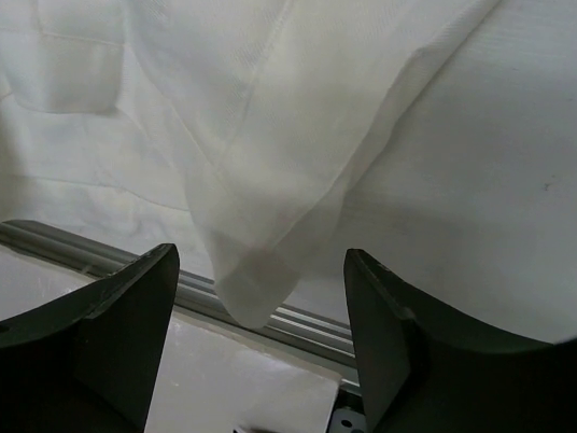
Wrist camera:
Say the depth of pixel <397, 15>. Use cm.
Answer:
~14.4 cm
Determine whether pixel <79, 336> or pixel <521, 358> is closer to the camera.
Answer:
Pixel <521, 358>
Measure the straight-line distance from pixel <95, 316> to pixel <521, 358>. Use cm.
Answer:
~7.5 cm
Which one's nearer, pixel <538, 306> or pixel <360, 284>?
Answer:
Pixel <360, 284>
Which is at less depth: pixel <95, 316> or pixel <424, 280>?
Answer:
Pixel <95, 316>
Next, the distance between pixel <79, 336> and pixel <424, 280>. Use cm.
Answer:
~15.5 cm
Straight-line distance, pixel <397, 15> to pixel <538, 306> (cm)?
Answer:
~13.2 cm
